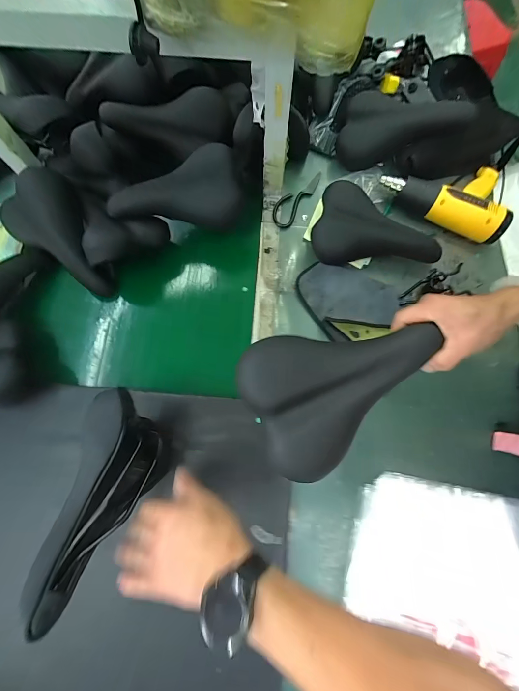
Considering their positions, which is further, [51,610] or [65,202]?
[65,202]

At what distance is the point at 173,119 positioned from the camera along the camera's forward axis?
0.56m

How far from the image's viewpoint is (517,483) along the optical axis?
501mm

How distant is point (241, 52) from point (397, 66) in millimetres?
586

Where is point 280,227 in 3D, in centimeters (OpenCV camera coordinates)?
(4.7, -25.7, 63.5)

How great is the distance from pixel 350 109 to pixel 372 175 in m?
0.16

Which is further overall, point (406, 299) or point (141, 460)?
point (406, 299)

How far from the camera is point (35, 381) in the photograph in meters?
0.52

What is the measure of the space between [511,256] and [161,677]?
1.40 metres

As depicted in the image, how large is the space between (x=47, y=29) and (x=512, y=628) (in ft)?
3.58

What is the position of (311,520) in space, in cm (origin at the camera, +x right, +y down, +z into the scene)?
(9.1, 29.9, 50.8)

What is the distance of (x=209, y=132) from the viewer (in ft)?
1.91

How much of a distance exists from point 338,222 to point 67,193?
53.7 cm

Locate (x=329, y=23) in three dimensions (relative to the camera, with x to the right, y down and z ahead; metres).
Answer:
(0.086, -0.394, 0.352)

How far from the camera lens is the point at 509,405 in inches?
21.76

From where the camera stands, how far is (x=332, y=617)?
24.1 centimetres

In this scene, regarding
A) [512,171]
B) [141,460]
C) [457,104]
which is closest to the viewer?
[141,460]

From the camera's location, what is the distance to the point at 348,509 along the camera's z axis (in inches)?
20.28

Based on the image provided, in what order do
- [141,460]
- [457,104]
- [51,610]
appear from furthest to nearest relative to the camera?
[457,104]
[141,460]
[51,610]

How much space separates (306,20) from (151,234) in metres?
0.38

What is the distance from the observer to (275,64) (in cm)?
39.0

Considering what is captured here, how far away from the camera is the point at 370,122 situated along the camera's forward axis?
60.5cm

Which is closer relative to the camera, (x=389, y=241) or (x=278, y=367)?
(x=278, y=367)
